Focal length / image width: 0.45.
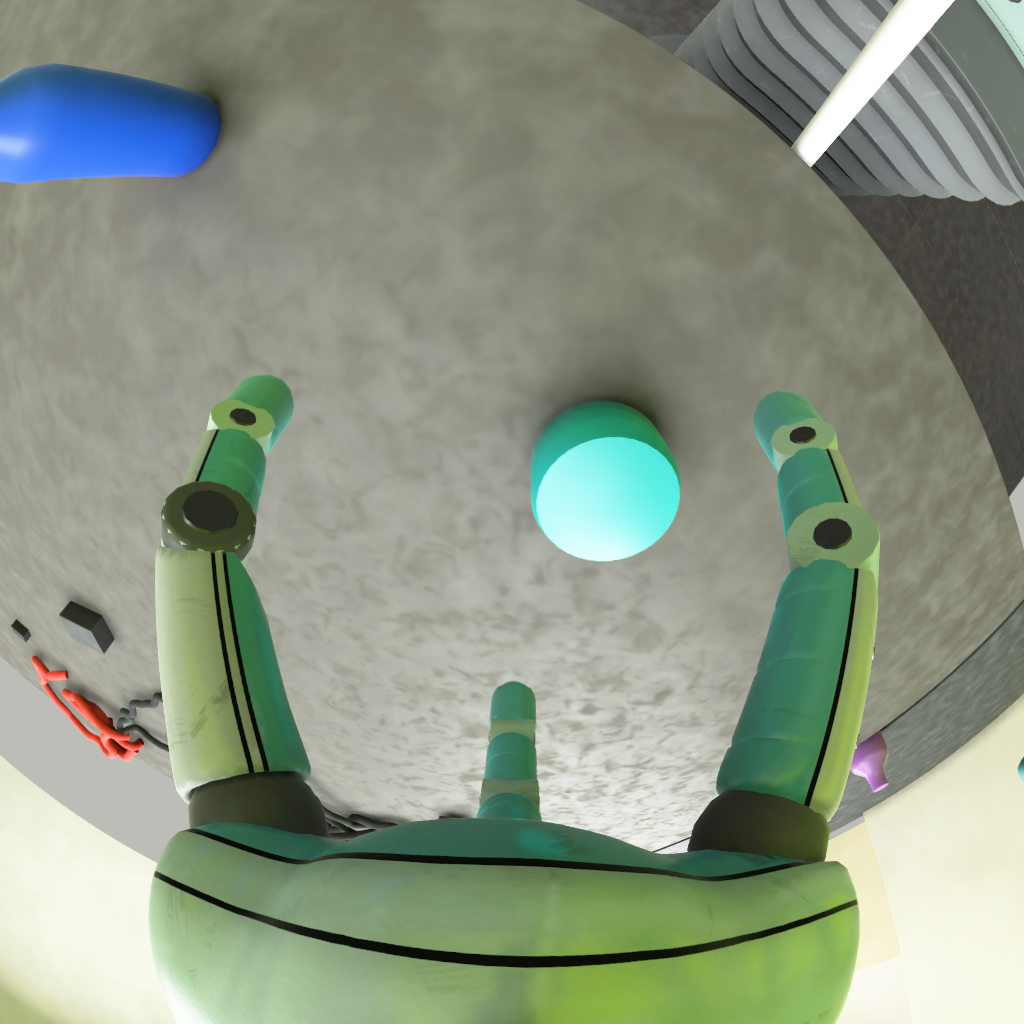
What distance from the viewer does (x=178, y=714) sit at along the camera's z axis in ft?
0.14

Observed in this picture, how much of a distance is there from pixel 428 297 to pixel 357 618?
326mm

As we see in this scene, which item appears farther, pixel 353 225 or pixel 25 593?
pixel 25 593

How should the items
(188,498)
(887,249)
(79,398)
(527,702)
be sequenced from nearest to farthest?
(188,498), (527,702), (79,398), (887,249)

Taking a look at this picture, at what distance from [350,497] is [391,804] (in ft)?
2.38

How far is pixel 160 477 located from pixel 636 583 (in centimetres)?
48.4

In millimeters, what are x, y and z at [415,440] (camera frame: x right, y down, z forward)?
(-74, -55, 341)

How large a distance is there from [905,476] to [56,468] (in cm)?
95.3

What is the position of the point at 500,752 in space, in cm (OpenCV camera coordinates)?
(-0.4, 8.1, 13.9)

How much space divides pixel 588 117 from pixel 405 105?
11.7cm

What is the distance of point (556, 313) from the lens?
0.936 ft

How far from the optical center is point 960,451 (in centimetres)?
31.1

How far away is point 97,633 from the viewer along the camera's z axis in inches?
19.46

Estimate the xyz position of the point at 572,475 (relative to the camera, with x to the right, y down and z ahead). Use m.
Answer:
(0.038, -0.023, 0.282)

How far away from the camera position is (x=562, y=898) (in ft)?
0.07

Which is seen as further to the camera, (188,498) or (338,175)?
(338,175)

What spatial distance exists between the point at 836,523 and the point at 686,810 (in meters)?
0.98

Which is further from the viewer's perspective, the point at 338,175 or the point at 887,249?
the point at 887,249

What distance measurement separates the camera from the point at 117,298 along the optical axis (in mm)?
265

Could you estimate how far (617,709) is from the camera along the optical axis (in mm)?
529

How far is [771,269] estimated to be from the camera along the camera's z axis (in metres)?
0.25

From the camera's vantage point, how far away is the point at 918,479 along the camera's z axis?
334mm

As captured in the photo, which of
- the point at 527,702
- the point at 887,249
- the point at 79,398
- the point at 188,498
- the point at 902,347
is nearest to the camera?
the point at 188,498
